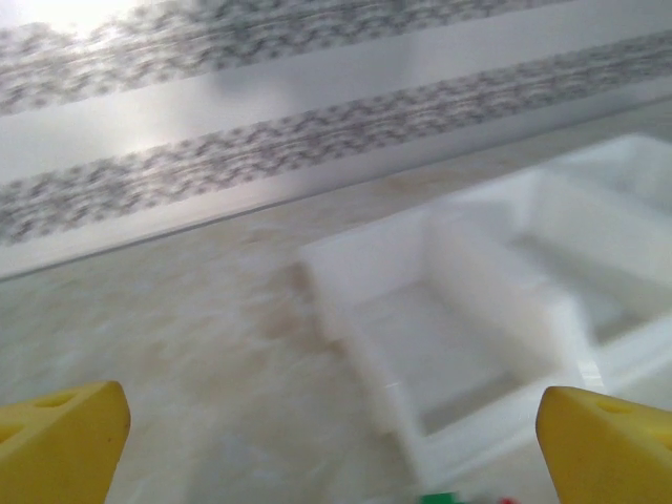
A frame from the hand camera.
Tell me how far into the scene the point at (644, 63) sits, measured from the camera. Answer in centimetres.
=> 61.0
How far off is the point at (279, 452) from whoever took this picture, in centimetres?
=> 27.7
What's the camera's distance to the blurred containers located at (494, 315), in centimetres?
=> 30.1
